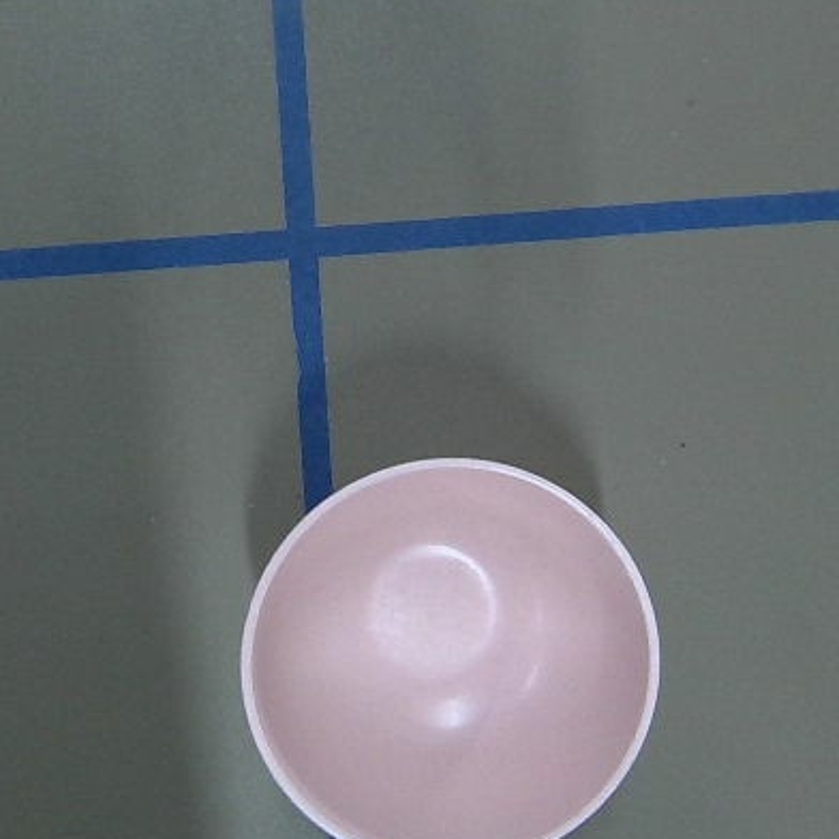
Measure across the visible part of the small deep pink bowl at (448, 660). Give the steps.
True size ≈ 12.4 cm
Edges: (240, 665), (660, 665)
Size in the image = 660 − 240 = 420 px
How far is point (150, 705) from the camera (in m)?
0.350
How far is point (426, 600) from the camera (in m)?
0.342
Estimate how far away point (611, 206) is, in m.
0.341
